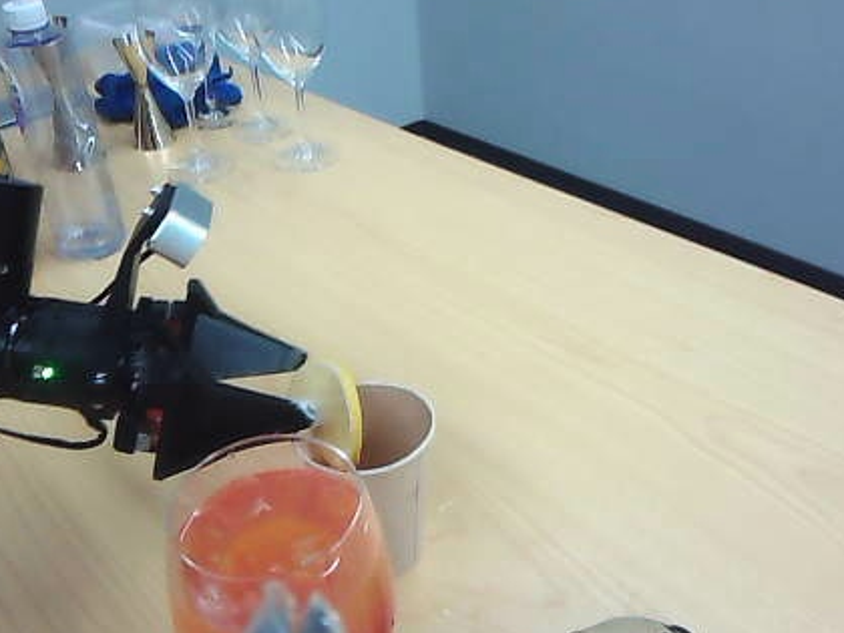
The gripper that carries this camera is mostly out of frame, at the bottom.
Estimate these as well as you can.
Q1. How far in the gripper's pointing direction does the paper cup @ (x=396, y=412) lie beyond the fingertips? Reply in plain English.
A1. The forward distance from the fingertips along the approach axis to the paper cup @ (x=396, y=412) is 33 cm.

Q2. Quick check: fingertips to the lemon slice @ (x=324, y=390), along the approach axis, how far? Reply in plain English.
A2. Projected onto the approach axis, the distance from the fingertips to the lemon slice @ (x=324, y=390) comes to 33 cm.

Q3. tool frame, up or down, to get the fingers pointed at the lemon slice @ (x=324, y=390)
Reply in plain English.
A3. In the gripper's own frame, pointing straight at the lemon slice @ (x=324, y=390) requires the gripper to move down.

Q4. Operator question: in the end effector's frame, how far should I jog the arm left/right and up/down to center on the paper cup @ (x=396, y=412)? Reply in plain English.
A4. The in-plane displacement from the gripper axis to the paper cup @ (x=396, y=412) amounts to 1 cm to the right and 26 cm down.

